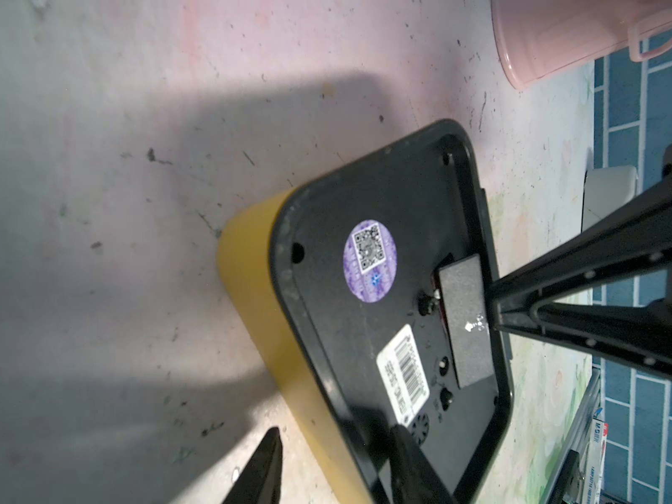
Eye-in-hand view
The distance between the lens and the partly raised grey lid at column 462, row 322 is 11.7 centimetres.
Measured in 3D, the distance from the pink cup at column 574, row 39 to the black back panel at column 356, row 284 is 23.2 centimetres.
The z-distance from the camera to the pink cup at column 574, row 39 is 19.2 centimetres.
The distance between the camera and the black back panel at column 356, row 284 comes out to 8.3 centimetres.
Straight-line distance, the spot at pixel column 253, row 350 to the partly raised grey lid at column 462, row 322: 8.4 centimetres.
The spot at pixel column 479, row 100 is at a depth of 19.8 centimetres.
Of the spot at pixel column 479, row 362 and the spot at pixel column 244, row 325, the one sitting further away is the spot at pixel column 479, row 362.
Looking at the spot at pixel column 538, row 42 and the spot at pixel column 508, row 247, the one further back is the spot at pixel column 508, row 247.
